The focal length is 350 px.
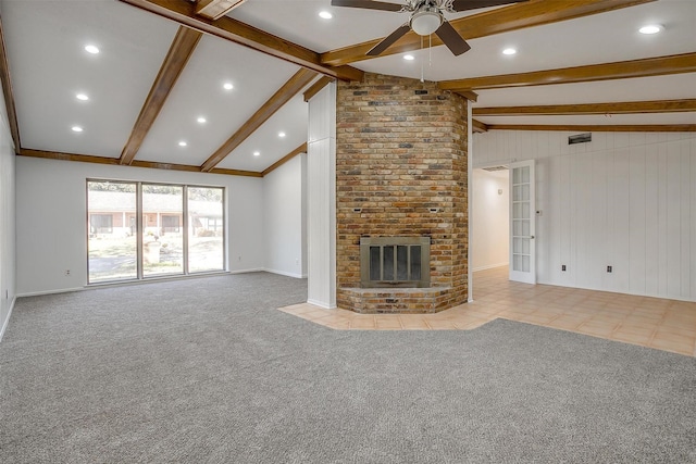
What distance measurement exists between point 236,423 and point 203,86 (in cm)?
440

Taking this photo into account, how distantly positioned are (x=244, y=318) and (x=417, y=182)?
116 inches

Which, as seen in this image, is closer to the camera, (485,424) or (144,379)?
(485,424)

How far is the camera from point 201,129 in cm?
630

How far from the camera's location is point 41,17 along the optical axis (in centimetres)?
333

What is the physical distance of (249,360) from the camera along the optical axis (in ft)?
10.4

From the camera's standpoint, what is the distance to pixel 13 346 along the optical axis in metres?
3.59

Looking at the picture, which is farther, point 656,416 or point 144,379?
point 144,379

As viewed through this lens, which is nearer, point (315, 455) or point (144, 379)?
point (315, 455)

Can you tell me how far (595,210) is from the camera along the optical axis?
619 cm

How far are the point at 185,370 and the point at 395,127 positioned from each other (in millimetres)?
3802

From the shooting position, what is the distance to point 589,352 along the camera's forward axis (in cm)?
324

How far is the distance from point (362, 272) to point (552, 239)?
4.23 metres

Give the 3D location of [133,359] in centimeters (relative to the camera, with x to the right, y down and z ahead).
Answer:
(-199, 118, 323)

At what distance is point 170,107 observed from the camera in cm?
532

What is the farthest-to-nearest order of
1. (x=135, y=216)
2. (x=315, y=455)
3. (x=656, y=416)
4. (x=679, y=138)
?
1. (x=135, y=216)
2. (x=679, y=138)
3. (x=656, y=416)
4. (x=315, y=455)

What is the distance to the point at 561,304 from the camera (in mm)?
5113

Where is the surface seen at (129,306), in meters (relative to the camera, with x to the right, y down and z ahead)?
(-3.30, 1.14, 5.29)

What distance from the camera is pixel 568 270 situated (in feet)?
21.5

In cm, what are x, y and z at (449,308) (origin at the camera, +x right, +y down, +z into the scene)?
(143, 107, 491)

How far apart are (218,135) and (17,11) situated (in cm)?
347

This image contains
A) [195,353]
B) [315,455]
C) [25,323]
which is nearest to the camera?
[315,455]

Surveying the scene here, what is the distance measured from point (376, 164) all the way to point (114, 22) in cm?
325
